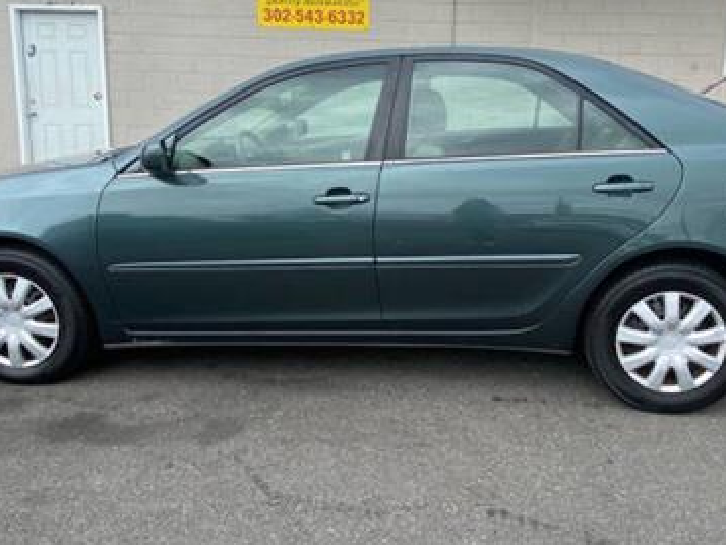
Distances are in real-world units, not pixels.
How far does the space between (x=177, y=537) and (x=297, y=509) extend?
0.39 metres

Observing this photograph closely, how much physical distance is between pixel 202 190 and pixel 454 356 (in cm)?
153

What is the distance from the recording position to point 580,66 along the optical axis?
120 inches

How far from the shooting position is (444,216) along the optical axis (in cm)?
298

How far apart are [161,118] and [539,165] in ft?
19.2

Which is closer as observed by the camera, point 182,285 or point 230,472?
point 230,472

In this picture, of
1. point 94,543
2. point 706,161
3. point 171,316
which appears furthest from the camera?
point 171,316

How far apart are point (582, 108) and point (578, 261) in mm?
662

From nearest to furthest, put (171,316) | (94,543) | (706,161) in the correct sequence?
(94,543) < (706,161) < (171,316)

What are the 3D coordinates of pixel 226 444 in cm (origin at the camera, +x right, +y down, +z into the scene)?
(-53, 67, 293)

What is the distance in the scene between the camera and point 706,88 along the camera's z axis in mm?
6982

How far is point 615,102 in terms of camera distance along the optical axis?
2.94 metres

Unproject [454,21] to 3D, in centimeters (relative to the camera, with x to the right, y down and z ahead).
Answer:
(97, -266, 725)

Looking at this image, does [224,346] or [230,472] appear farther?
[224,346]

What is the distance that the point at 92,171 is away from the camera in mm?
3308

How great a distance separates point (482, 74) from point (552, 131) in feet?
1.35

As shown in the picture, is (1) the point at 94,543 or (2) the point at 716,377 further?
(2) the point at 716,377

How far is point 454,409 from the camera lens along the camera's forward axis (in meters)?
3.15

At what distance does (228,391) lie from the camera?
3398 millimetres

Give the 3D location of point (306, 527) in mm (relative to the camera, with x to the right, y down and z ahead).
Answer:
(-177, 818, 2411)

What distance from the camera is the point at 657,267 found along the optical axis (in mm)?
2930

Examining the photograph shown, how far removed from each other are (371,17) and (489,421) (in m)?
5.45

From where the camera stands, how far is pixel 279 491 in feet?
8.56
